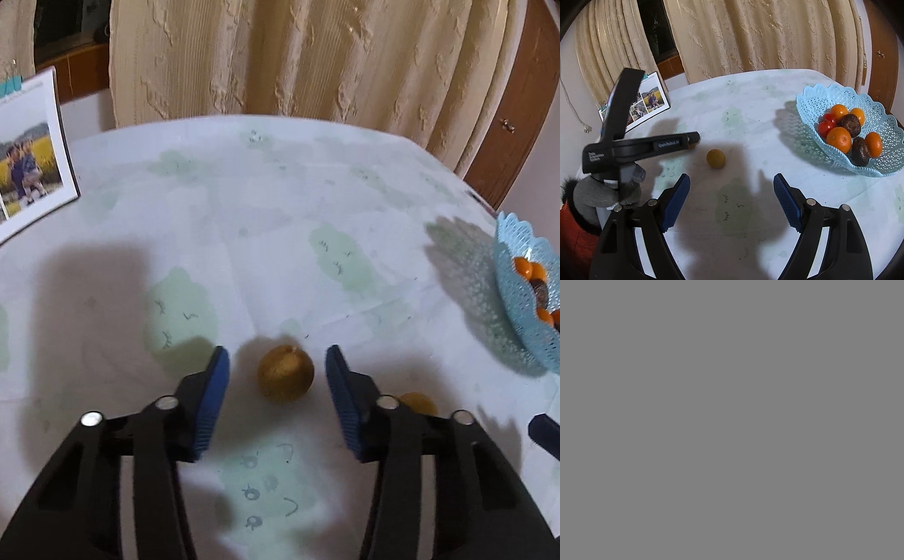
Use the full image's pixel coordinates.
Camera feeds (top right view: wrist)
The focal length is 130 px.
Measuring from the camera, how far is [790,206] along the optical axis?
7.4 cm

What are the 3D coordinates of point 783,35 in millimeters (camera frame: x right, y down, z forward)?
(253, -503, 442)

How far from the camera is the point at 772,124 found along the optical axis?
22.6cm

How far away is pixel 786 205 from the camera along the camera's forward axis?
82 mm

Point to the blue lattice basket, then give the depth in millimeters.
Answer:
(818,103), 201 millimeters

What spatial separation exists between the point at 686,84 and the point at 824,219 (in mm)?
863

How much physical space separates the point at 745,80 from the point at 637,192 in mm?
442

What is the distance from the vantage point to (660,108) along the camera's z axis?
1.303 ft

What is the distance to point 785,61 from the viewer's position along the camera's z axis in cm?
53.7

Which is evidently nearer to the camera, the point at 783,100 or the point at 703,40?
the point at 783,100

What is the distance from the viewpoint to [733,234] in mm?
113

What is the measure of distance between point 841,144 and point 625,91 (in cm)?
25.3

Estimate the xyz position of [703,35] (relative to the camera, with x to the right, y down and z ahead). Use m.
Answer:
(-0.130, -0.520, 0.491)

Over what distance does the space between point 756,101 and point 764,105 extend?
0.029 metres

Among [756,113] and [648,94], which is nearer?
[756,113]

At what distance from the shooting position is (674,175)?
190mm

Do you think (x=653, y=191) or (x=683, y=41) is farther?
(x=683, y=41)

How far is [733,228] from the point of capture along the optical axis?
0.118 meters
